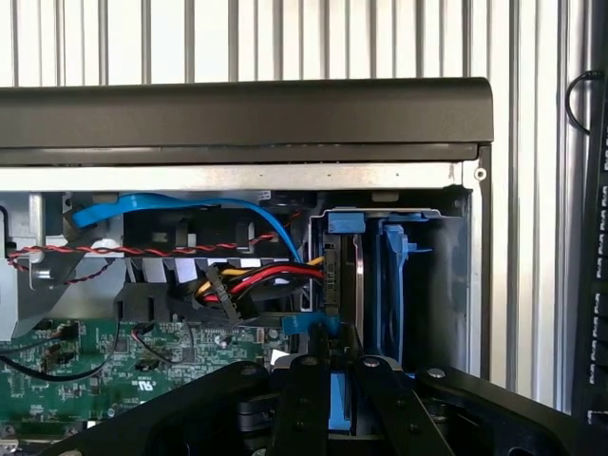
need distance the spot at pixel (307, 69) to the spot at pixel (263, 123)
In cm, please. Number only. 20.0
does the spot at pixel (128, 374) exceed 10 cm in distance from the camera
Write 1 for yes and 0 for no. 1
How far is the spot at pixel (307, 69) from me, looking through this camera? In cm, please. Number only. 33.0
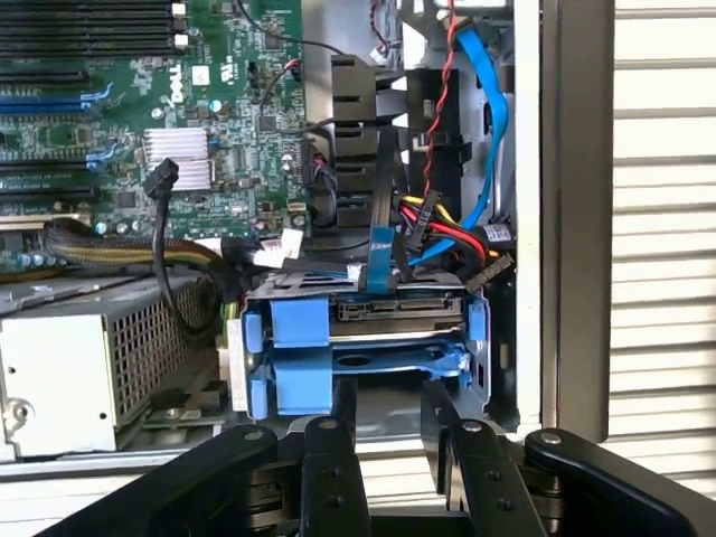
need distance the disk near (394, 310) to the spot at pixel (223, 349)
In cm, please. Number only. 11.1
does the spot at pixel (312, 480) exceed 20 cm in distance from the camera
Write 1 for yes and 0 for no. 0
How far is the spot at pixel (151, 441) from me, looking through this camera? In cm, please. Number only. 21.2
